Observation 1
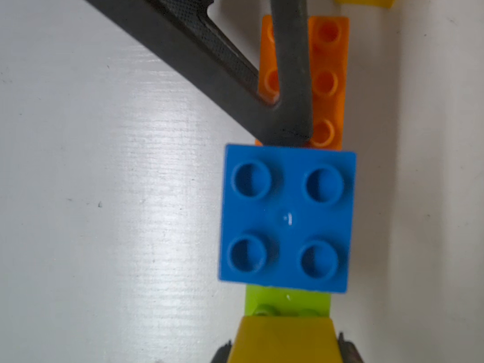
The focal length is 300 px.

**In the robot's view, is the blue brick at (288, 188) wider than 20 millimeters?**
yes

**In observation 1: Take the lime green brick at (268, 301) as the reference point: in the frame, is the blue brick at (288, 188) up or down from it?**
up

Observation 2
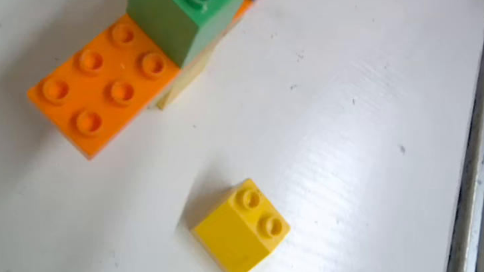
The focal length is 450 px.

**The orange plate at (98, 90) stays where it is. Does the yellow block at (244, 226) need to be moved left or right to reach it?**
left

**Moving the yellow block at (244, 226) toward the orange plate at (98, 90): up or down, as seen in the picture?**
up

